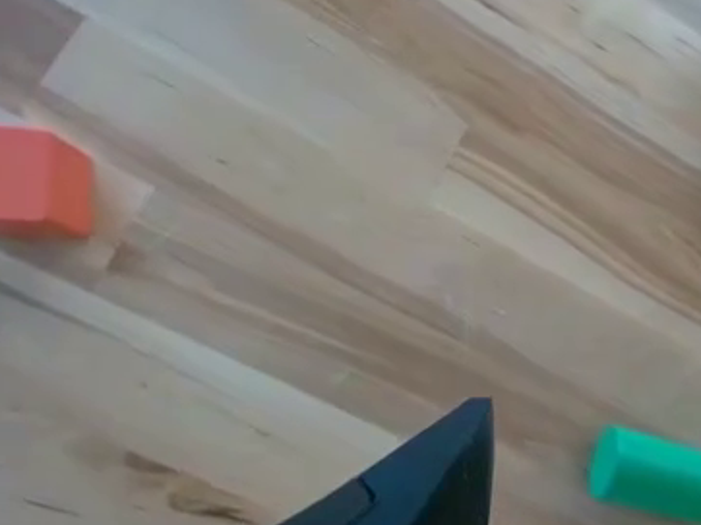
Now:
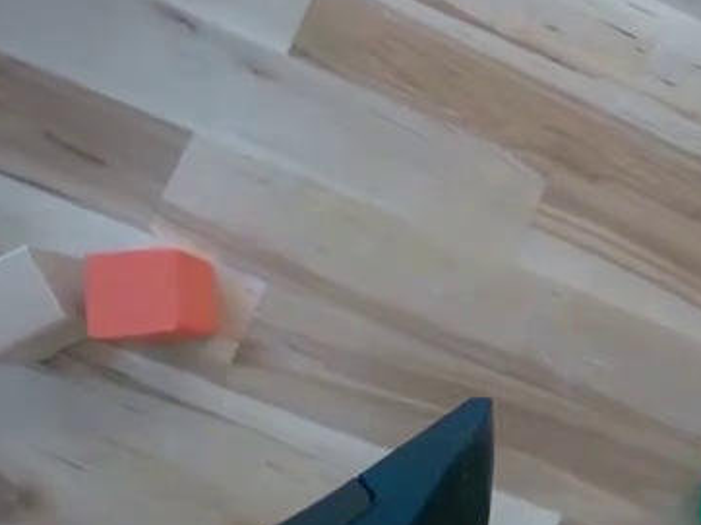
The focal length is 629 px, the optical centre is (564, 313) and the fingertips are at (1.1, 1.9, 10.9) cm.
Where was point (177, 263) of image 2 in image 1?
[51, 151]
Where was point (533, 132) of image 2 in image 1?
[458, 74]
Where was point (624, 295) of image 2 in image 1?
[535, 248]
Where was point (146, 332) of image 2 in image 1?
[4, 218]
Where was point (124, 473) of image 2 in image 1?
out of view
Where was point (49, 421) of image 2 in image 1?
out of view
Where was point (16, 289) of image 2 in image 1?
out of view
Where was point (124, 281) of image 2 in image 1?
out of view
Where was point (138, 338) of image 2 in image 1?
out of view
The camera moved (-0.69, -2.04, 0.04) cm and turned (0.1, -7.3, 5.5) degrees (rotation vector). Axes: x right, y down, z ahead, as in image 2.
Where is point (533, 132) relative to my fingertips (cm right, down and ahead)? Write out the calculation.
In image 1: (458, 74)
Lens distortion: small
With the camera's turn undone = (458, 74) rotated by (-0.1, 7.3, -5.5) degrees = (517, 86)
Disparity in y = 86 − 132 = -46 px
Pixels from centre = 86 − 313 = -227 px
Depth = (focal length × move down − pixels from centre × move ahead) / disparity = (629 × (-2.04) − (-227) × 0.04) / (-46) = (-1283.16 − (-9.08)) / (-46) = -1274.08 / (-46) = 27.7 cm
Right of the camera = (x − centre x) × depth / focal length = (533 − 564) × 27.7 / 629 = -1.4 cm
Down from the camera = (y − centre y) × depth / focal length = (132 − 313) × 27.7 / 629 = -8.0 cm
Offset = (right, down, depth) − fingertips = (-1.4, -8.0, 27.7) − (1.1, 1.9, 10.9) = (-2.5, -9.9, 16.8) cm
Is that point where the fingertips would close? no
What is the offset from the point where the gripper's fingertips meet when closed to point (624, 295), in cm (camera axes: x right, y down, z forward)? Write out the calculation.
In image 1: (535, 248)
Lens distortion: small
With the camera's turn undone = (535, 248) rotated by (-0.1, 7.3, -5.5) degrees = (609, 248)
Disparity in y = 248 − 295 = -47 px
Pixels from centre = 248 − 313 = -65 px
Depth = (focal length × move down − pixels from centre × move ahead) / disparity = (629 × (-2.04) − (-65) × 0.04) / (-47) = (-1283.16 − (-2.6)) / (-47) = -1280.56 / (-47) = 27.2 cm
Right of the camera = (x − centre x) × depth / focal length = (624 − 564) × 27.2 / 629 = 2.6 cm
Down from the camera = (y − centre y) × depth / focal length = (295 − 313) × 27.2 / 629 = -0.8 cm
Offset = (right, down, depth) − fingertips = (2.6, -0.8, 27.2) − (1.1, 1.9, 10.9) = (1.5, -2.7, 16.3) cm
Is that point where the fingertips would close? no
